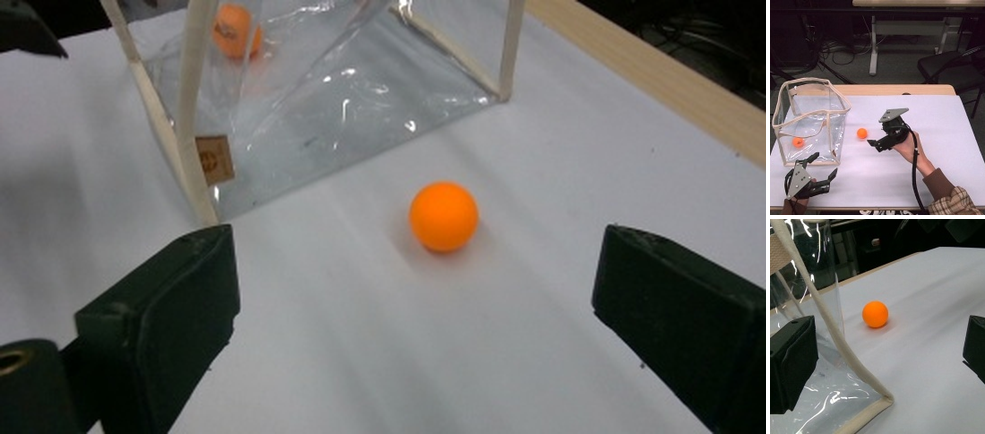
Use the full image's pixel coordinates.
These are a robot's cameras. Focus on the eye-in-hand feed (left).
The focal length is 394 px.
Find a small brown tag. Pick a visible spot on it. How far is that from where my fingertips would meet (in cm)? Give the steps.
Where the fingertips would meet: at (413, 239), depth ~ 11.2 cm
Small brown tag: at (214, 160), depth ~ 23.0 cm
Forward = object depth - fingertip depth = 23.0 - 11.2 = 11.8 cm
Right of the fingertips ~ -10.8 cm
Down from the fingertips ~ -4.0 cm
Straight-line distance = sqrt(forward**2 + right**2 + down**2) = sqrt(11.8**2 + (-10.8)**2 + (-4.0)**2) = 16.5 cm
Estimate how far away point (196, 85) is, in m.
0.196
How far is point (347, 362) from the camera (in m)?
0.202
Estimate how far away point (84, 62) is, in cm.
34.4
